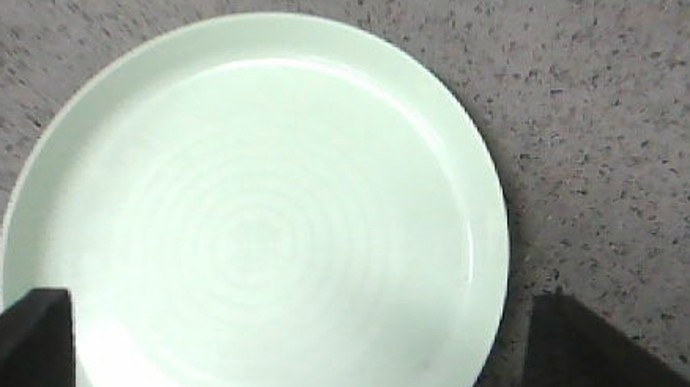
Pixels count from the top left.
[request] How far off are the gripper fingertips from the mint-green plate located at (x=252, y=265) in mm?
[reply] roughly 178 mm
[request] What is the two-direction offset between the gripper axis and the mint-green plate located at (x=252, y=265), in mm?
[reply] 19 mm to the left and 77 mm down
